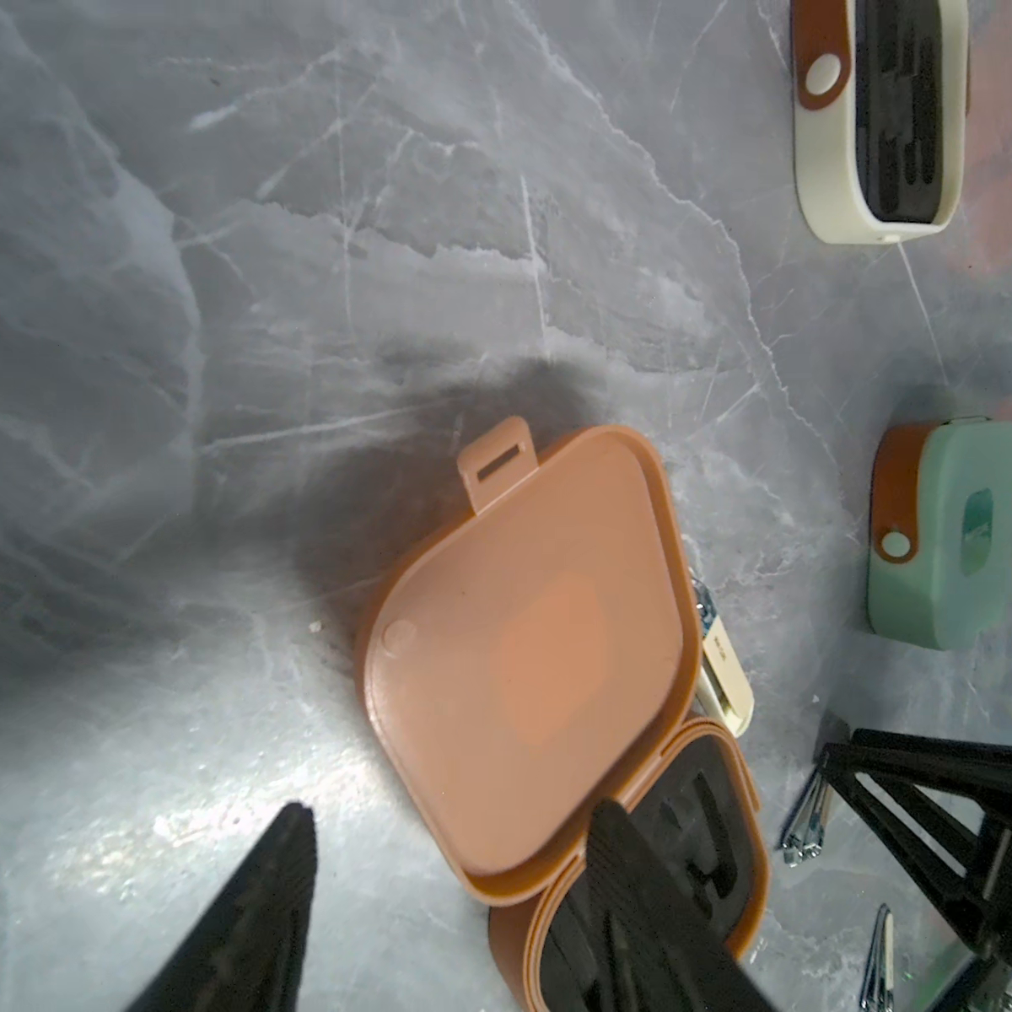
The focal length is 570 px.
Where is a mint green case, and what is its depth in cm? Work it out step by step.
Position in the image: (940, 595)
Endpoints: (935, 648), (951, 421)
Span in pixels = sqrt((951 - 935)^2 + (648 - 421)^2) = 228 px
Physical span: about 10.4 cm
Distance = focal length * physical span / span in pixels = 570 * 10.4 / 228 = 26.0 cm
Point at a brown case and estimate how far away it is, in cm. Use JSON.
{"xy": [530, 637], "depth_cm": 15.2}
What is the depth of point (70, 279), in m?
0.108
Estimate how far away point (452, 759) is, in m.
0.142
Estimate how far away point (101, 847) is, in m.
0.119
